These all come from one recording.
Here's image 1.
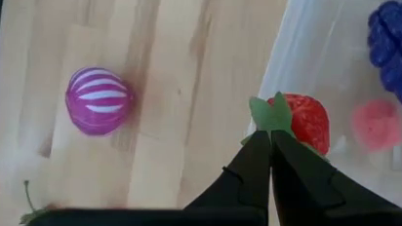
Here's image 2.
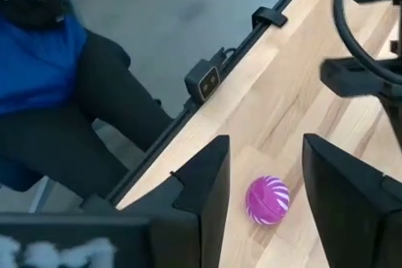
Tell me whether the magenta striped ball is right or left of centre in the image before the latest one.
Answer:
left
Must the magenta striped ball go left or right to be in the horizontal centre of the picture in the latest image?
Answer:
left
